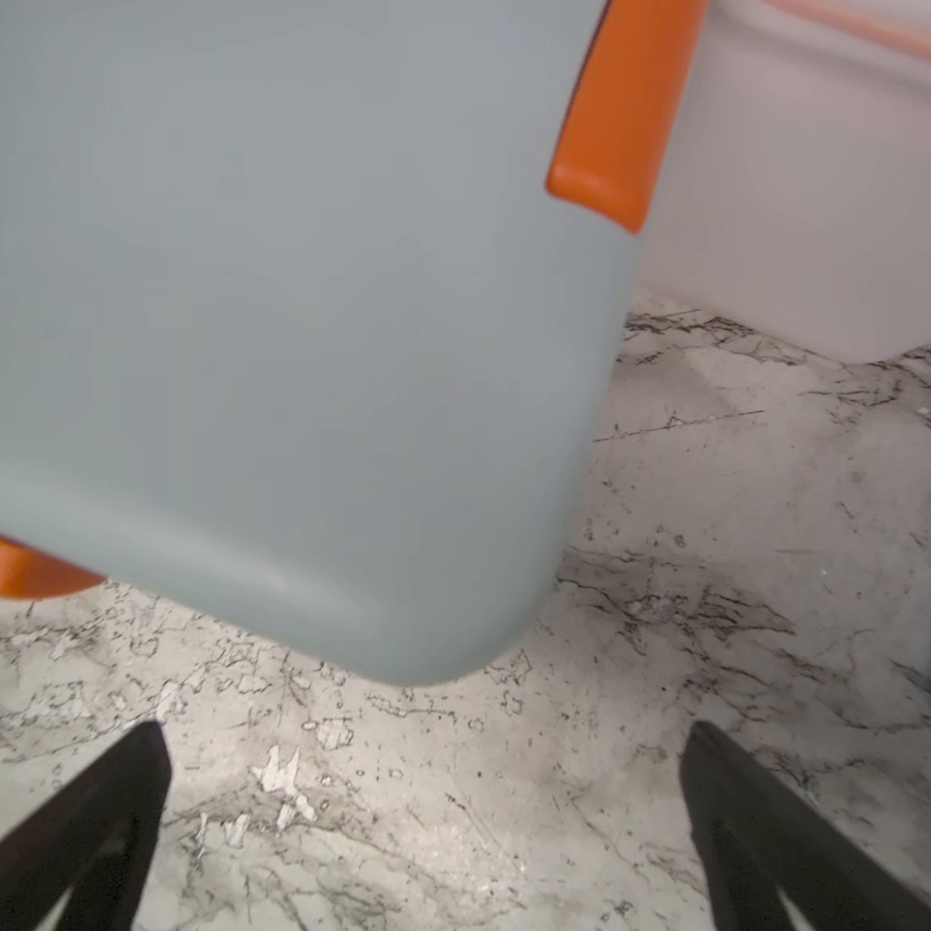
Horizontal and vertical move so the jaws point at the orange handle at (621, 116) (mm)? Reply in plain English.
In its own frame, the gripper should go toward the orange handle at (621, 116) by 32 mm to the right and 96 mm up.
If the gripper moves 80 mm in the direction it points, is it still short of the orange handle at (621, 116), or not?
Nope.
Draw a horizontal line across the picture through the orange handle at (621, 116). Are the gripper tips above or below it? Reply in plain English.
In the picture, the gripper tips are below the orange handle at (621, 116).
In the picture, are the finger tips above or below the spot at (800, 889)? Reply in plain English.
The finger tips appear above the spot at (800, 889) in the picture.
